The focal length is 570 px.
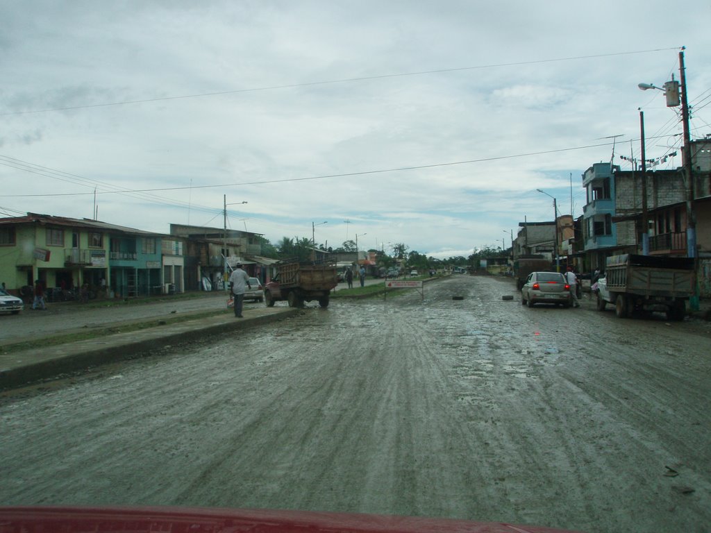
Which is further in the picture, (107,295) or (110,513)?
(107,295)

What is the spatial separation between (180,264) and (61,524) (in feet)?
199

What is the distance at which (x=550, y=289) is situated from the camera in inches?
996

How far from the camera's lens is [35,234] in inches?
1574

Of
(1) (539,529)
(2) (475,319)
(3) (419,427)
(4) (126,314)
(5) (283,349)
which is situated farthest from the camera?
(4) (126,314)

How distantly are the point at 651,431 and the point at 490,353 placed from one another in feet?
17.9

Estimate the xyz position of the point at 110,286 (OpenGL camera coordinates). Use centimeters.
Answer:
(-2141, -173, -4994)

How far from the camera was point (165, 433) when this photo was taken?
19.0 feet

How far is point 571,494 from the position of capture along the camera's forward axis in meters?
4.12

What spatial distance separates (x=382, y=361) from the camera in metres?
10.4

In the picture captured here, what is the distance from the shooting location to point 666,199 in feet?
161

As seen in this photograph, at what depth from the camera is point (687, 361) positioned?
10.1 m

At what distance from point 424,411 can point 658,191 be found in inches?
1975

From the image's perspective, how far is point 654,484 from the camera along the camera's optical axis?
429 centimetres

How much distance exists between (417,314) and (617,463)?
17.9 metres

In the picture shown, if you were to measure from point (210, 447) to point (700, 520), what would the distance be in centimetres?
391

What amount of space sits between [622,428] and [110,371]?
25.8 ft

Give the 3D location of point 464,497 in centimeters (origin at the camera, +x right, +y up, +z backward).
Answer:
(77, -164, -405)

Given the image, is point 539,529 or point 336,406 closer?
point 539,529

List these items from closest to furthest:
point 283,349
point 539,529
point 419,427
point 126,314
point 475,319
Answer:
1. point 539,529
2. point 419,427
3. point 283,349
4. point 475,319
5. point 126,314

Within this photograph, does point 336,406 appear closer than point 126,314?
Yes

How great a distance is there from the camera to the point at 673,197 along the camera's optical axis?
49031 mm

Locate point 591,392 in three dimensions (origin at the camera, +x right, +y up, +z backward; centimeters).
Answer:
(310, -165, -751)
